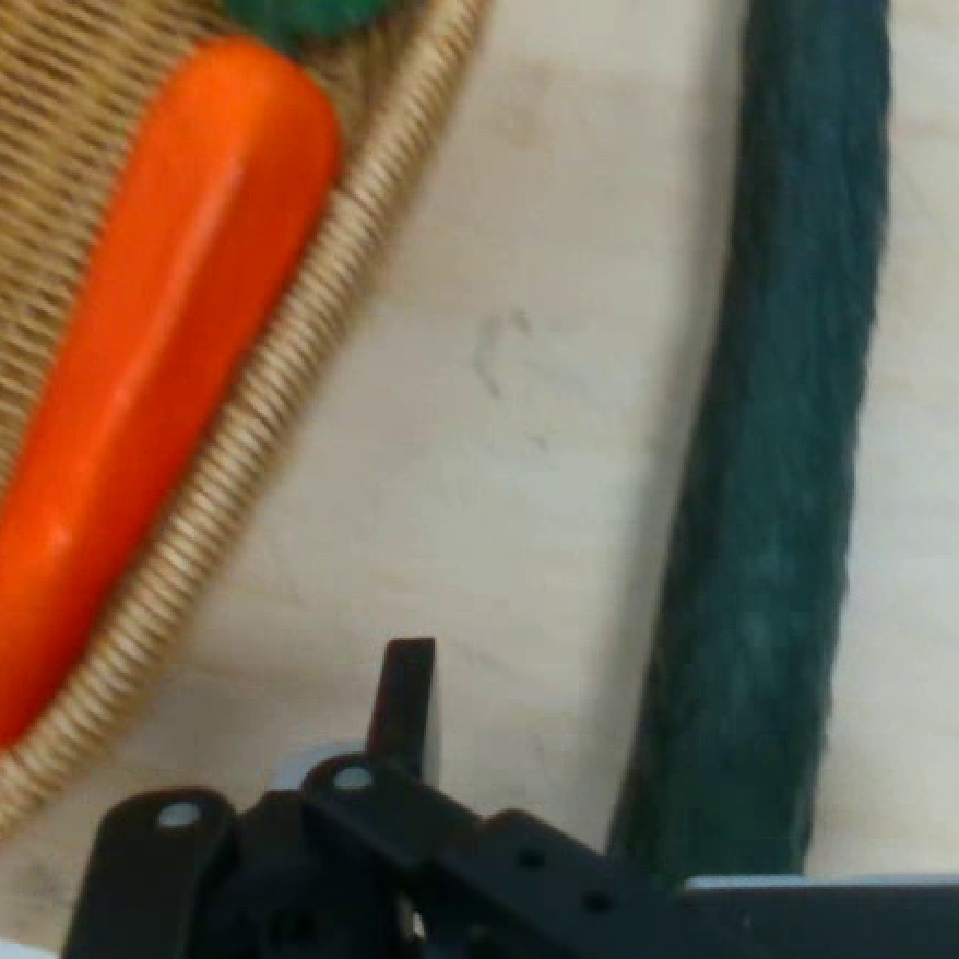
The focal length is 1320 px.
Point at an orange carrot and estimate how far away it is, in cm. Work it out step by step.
Pixel: (226, 184)
Edges: (47, 390), (191, 452)
Apparent size = √((191 - 47)² + (452 - 390)²) = 157 px
Actual size ≈ 3.3 cm
Depth = focal length × actual size / apparent size = 1320 × 3.3 / 157 = 27.7 cm
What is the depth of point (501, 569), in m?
0.303
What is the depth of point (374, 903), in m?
0.131
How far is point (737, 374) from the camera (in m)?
0.286
